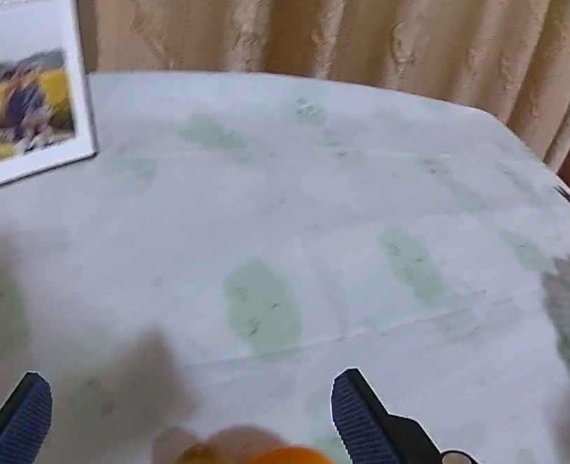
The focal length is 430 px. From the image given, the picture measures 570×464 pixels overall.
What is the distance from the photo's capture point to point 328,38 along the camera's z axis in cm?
61.4

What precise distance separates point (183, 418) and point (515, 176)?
482mm

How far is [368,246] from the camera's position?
1.003 feet

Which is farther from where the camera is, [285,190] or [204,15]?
[204,15]

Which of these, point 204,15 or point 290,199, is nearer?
point 290,199

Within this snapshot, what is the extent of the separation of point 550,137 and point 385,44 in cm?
60.6

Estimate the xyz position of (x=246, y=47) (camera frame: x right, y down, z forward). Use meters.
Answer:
(-0.045, -0.263, 0.573)

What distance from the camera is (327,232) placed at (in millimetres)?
306

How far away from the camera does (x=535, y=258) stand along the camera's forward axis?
36.1cm

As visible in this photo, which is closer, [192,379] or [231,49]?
[192,379]

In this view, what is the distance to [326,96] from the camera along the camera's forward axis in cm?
46.4

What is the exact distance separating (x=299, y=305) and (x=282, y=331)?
0.022 m

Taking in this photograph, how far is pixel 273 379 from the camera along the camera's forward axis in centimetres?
20.9

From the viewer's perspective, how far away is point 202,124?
0.378 meters

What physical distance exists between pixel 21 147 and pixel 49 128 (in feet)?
0.082

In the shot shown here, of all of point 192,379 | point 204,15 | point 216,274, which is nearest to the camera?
point 192,379

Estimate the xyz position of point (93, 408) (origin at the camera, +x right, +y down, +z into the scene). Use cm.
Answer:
(-8.5, 8.1, 17.0)

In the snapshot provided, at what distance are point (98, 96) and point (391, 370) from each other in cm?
33.2

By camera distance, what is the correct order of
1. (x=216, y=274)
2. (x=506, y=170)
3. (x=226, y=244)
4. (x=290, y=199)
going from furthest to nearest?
1. (x=506, y=170)
2. (x=290, y=199)
3. (x=226, y=244)
4. (x=216, y=274)

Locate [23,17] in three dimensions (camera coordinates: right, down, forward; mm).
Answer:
(-171, -155, 230)

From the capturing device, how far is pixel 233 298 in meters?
0.241

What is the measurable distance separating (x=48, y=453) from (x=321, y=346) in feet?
0.497

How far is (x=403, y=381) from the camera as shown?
0.227m
